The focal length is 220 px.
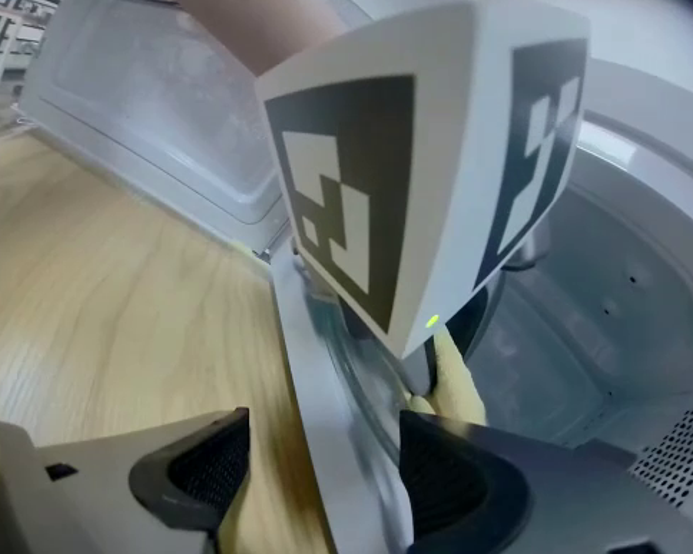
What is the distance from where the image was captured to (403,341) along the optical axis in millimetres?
61

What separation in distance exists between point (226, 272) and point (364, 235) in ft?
0.56

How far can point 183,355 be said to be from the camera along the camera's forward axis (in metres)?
0.10

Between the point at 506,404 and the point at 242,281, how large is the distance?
36.5 centimetres

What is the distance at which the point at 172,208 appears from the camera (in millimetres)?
172

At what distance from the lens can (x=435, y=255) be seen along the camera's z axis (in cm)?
3.9

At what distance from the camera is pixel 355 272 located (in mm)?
68

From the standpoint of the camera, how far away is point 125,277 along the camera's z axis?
0.10 metres

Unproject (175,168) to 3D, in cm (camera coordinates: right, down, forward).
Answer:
(-15.5, -10.9, 15.8)

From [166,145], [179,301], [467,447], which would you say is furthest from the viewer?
[166,145]

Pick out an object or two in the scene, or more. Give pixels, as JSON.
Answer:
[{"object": "glass plate", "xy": [370, 394]}]

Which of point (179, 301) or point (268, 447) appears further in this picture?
point (179, 301)

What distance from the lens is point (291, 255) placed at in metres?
0.20

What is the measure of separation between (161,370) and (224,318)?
0.06 meters

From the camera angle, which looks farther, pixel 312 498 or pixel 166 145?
pixel 166 145

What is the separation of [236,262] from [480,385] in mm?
361

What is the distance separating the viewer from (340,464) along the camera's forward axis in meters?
0.09

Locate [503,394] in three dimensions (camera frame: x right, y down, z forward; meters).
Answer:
(0.225, 0.154, 0.247)
